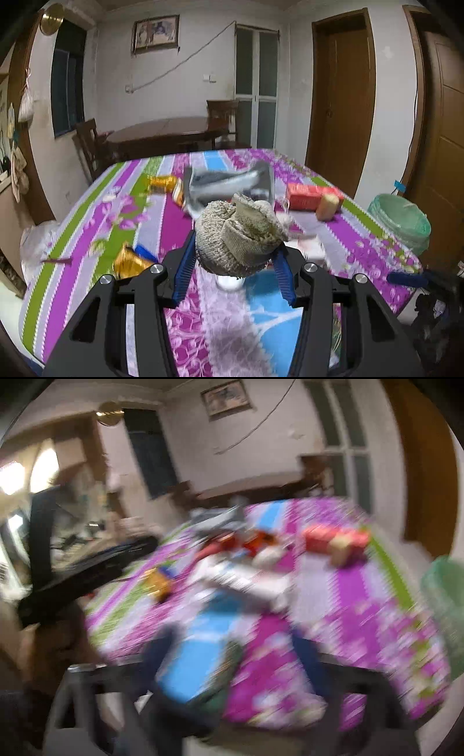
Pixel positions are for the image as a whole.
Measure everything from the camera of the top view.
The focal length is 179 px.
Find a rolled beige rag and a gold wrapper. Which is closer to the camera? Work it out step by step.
Rolled beige rag: pixel (239, 236), depth: about 8.4 cm
Gold wrapper: pixel (129, 262), depth: about 18.5 cm
Comparison: 8.4 < 18.5
Answer: rolled beige rag
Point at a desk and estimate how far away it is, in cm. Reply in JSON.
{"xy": [362, 232], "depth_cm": 27.9}
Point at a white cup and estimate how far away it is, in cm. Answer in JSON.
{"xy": [229, 283], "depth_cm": 20.8}
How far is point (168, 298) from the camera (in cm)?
6.0
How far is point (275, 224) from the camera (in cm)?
8.1
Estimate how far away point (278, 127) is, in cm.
241.2
